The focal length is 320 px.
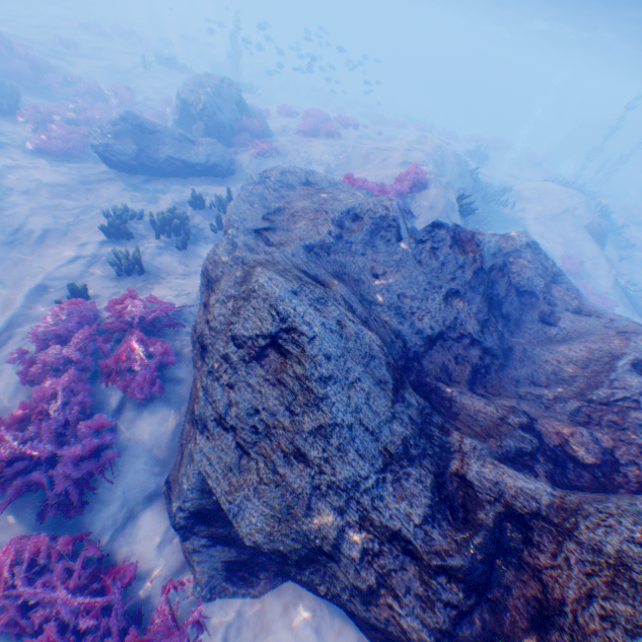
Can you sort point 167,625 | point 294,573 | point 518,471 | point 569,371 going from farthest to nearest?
point 569,371 → point 167,625 → point 294,573 → point 518,471

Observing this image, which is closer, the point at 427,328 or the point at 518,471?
the point at 518,471

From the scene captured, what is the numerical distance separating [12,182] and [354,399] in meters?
13.2

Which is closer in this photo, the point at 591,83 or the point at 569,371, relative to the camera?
the point at 569,371

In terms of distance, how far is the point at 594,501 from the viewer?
327 cm

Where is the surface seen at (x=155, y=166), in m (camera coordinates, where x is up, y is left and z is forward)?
(5.95, 6.36, 12.55)

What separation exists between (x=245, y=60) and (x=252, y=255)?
44.1m

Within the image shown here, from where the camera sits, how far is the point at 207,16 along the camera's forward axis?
2262 inches

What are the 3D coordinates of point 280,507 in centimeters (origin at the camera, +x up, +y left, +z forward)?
(-237, 51, 412)

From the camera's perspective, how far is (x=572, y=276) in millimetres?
16624

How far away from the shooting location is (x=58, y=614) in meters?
4.23

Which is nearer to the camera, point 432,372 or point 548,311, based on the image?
point 432,372

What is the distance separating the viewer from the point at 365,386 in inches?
162

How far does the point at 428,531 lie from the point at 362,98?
51.4m

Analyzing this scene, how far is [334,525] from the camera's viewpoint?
379 centimetres

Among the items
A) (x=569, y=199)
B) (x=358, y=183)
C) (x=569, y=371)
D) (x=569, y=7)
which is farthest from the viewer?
(x=569, y=7)

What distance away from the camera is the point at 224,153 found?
13.4m

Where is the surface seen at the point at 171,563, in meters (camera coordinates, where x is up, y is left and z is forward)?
(-3.77, 2.31, 5.07)

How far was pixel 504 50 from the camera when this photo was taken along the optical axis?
238 ft

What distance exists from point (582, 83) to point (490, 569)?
10637cm

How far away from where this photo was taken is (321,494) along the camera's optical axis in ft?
12.9

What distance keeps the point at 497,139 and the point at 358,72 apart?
161ft

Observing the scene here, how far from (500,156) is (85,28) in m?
37.2
